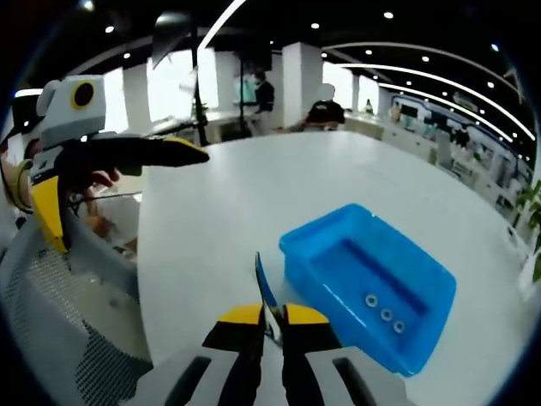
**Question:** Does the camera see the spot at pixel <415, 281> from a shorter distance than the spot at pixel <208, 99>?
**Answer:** yes

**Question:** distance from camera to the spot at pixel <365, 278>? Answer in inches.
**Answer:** 6.9

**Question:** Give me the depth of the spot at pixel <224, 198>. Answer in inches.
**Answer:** 13.0

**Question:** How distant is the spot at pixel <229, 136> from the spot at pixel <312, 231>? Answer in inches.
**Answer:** 103.8

